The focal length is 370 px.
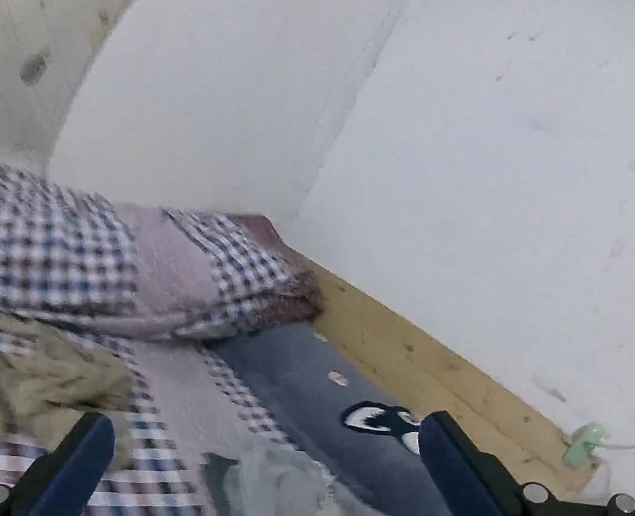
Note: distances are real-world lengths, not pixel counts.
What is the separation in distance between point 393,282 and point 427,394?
41.5 centimetres

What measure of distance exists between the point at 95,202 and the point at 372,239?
0.972m

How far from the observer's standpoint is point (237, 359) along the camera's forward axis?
1.074 meters

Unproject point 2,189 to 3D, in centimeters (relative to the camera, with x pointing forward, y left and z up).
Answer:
(66.3, 76.3, 20.6)

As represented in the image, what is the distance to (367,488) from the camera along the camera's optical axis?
661 millimetres

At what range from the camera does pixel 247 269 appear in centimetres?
106.9

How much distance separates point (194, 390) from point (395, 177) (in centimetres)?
108.0

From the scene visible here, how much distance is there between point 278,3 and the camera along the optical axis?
1271 millimetres

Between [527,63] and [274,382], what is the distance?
1535 mm

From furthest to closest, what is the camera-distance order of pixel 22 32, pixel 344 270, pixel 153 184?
pixel 344 270 → pixel 153 184 → pixel 22 32

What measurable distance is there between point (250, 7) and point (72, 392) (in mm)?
1426

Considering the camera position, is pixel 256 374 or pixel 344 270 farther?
pixel 344 270

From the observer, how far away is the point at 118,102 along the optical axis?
103.4 centimetres

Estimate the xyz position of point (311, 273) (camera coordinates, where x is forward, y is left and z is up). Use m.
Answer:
(1.258, 0.019, -0.051)

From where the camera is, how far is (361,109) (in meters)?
1.674

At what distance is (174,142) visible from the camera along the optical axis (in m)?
1.223

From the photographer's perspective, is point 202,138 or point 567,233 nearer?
point 567,233

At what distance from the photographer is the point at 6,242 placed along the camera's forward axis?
573 mm

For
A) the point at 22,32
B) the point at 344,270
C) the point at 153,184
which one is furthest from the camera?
the point at 344,270

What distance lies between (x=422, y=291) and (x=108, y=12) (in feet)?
4.618

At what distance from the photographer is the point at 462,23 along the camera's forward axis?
4.699 feet

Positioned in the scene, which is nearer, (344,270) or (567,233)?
(567,233)

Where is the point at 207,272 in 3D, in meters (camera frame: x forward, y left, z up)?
(0.971, 0.297, -0.036)
